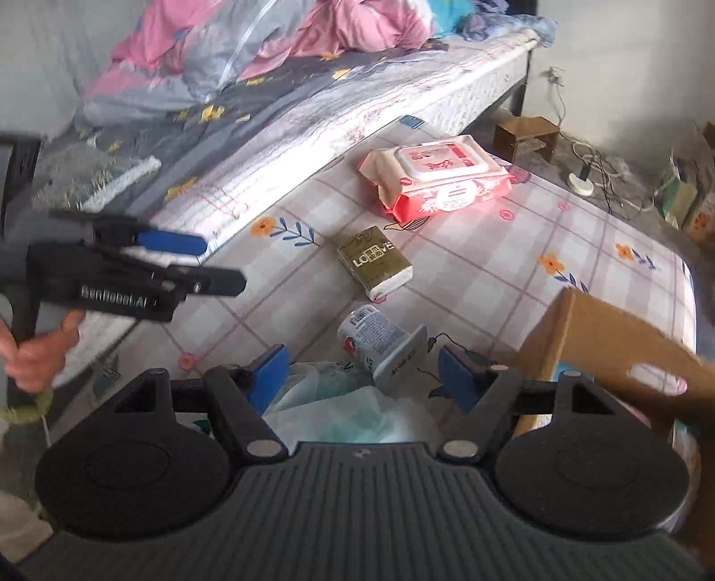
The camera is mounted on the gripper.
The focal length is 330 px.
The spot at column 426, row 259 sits 15.5 in from the camera.
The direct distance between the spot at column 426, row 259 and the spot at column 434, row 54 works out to 28.5 in.
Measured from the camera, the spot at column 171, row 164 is 18.8 in away.
